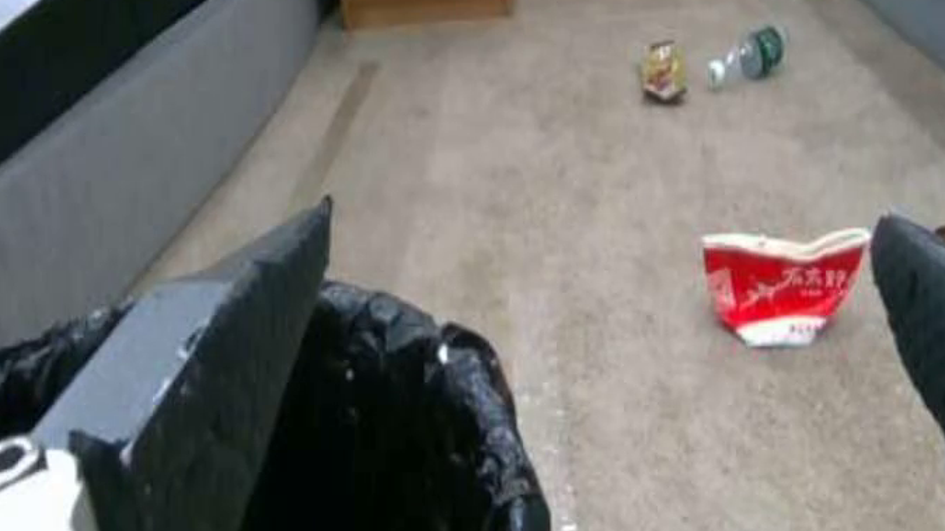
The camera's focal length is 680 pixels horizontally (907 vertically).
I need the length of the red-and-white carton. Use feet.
0.5
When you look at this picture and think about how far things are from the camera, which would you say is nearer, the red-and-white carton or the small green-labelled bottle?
red-and-white carton
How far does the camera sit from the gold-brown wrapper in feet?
4.1
